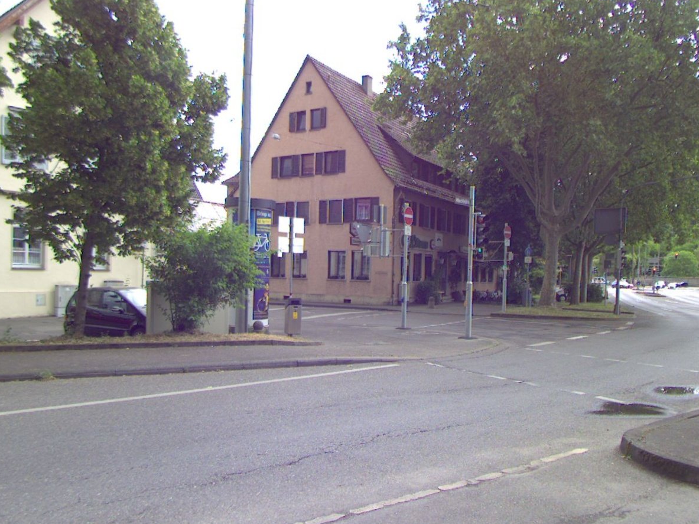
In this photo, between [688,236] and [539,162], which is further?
[688,236]

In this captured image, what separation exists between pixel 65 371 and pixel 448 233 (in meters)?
33.7

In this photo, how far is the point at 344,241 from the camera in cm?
3405

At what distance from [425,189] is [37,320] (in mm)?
22601

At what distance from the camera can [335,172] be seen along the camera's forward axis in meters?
34.4

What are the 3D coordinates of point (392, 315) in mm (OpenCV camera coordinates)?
(1718, 2106, 23923)

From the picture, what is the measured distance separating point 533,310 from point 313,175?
607 inches

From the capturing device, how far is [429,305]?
30.0 m

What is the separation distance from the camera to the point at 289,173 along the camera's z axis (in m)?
36.2

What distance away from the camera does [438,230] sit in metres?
38.3

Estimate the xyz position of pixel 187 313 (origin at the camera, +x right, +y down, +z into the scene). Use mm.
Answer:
(-3258, 991, 11484)

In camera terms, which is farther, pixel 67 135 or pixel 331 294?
pixel 331 294

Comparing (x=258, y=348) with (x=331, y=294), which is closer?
(x=258, y=348)

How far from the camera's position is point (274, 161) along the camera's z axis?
3692cm

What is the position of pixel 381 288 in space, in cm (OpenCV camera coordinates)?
(180, 146, 3271)

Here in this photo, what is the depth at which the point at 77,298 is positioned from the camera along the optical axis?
452 inches

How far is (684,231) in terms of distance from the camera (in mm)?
53672

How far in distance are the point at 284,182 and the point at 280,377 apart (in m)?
28.8

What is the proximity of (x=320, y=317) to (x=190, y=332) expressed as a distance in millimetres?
10702

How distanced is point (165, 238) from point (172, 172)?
1766 mm

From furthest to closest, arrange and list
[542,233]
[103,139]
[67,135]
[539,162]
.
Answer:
[539,162] > [542,233] > [103,139] > [67,135]

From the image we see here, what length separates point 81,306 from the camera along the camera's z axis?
38.0 ft

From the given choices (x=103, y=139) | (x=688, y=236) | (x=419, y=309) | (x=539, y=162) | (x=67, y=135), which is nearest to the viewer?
(x=67, y=135)
